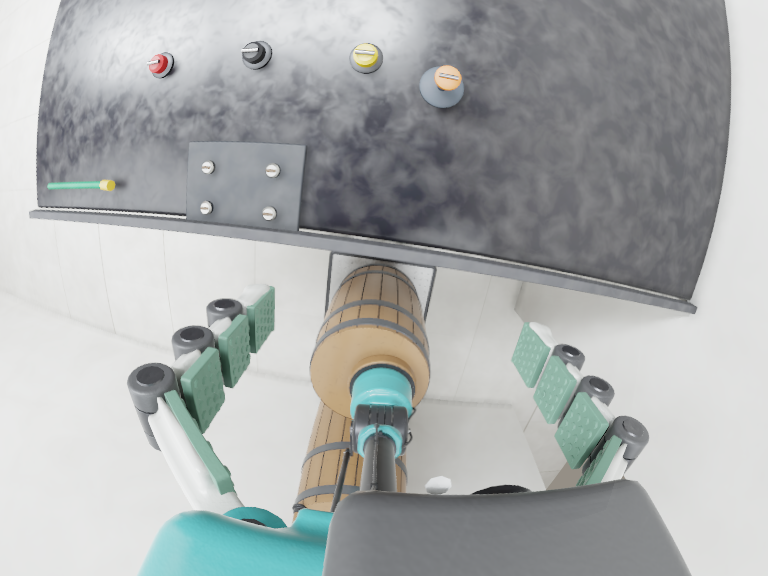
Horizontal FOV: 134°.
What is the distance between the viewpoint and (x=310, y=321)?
1714mm

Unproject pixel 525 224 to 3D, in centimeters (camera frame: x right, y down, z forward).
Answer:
(23.7, -10.6, 50.8)

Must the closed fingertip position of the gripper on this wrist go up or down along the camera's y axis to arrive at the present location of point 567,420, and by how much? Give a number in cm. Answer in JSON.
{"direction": "down", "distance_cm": 3.0}

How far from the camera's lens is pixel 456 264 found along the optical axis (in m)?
0.507

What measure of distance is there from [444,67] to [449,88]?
0.031m

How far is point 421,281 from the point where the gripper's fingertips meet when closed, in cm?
130.7

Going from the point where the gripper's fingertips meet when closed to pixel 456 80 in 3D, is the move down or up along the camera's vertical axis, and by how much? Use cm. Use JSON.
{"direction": "up", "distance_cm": 29.3}

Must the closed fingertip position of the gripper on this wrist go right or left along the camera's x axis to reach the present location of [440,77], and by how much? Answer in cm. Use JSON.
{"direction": "right", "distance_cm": 6.7}

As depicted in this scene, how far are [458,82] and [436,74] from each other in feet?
0.103

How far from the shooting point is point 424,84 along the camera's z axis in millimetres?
423

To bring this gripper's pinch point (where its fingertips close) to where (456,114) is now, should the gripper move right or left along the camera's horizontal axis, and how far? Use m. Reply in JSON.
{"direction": "right", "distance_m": 0.104}

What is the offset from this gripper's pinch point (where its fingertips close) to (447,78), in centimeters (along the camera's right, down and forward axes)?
(7.7, -29.4, 21.9)

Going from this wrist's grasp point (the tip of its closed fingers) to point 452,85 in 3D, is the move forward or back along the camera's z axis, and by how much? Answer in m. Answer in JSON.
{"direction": "forward", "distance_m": 0.224}

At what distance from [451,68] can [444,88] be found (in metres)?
0.031

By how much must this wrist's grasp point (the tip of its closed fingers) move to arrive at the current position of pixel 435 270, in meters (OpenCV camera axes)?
(0.218, -0.094, 1.278)

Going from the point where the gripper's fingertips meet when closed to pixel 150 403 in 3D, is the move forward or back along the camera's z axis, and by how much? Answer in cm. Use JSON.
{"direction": "back", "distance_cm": 8.2}

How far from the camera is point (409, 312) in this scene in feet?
3.396

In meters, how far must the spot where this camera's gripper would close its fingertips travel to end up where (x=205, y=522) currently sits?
0.122

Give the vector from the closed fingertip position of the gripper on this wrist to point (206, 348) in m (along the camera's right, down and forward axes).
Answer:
(-0.063, 0.001, -0.057)

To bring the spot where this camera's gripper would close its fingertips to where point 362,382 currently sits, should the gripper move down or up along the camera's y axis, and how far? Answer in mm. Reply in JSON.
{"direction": "down", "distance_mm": 232}
